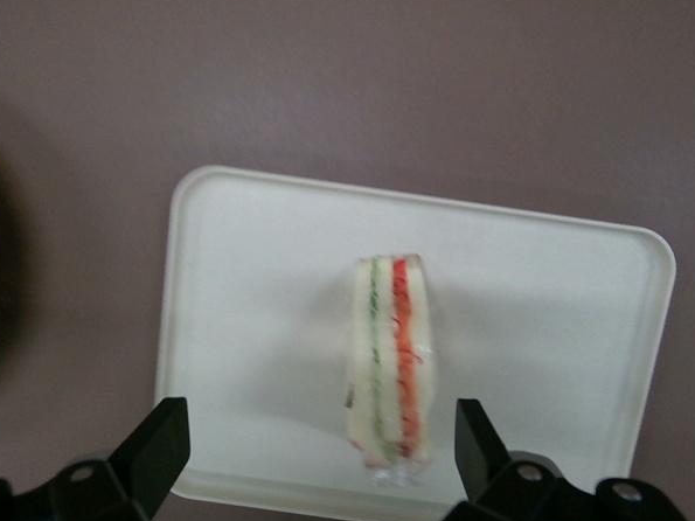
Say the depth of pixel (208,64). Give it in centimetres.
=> 33.8 cm
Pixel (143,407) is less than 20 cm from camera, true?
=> no
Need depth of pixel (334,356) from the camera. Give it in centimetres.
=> 35.9 cm
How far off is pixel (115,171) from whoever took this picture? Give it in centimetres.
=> 35.0 cm
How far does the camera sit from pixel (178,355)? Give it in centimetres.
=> 36.3 cm
